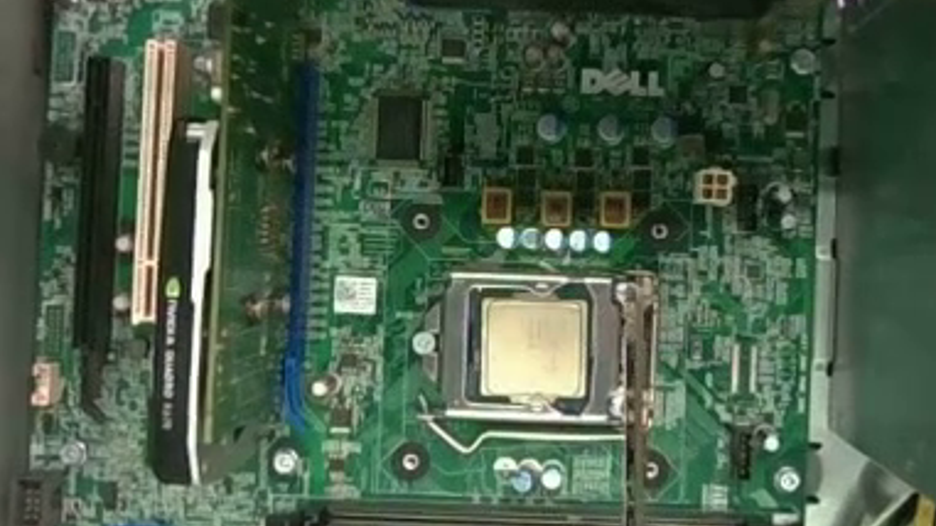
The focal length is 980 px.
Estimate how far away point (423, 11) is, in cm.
30.7
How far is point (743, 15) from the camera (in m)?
0.259
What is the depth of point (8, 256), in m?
0.290
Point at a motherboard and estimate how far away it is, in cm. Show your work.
Position in the image: (379, 254)
Edges: (40, 277), (808, 345)
Span in the image = √((808 - 40)² + (345 - 277)²) = 771 px
Actual span ≈ 24.2 cm
Distance from the camera = focal length × actual span / span in the image = 980 × 24.2 / 771 = 30.8 cm
